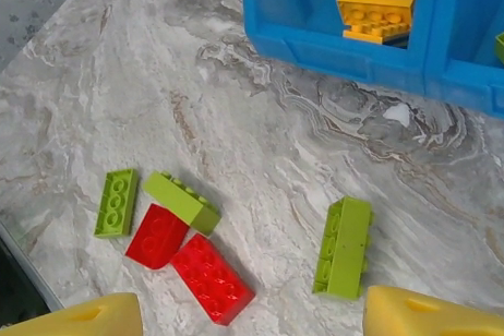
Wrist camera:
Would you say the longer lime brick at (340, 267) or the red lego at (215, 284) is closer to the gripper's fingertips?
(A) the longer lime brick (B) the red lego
(A) the longer lime brick
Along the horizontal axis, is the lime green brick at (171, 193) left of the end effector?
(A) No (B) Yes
(B) Yes
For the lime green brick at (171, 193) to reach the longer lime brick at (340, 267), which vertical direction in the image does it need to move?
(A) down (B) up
(A) down
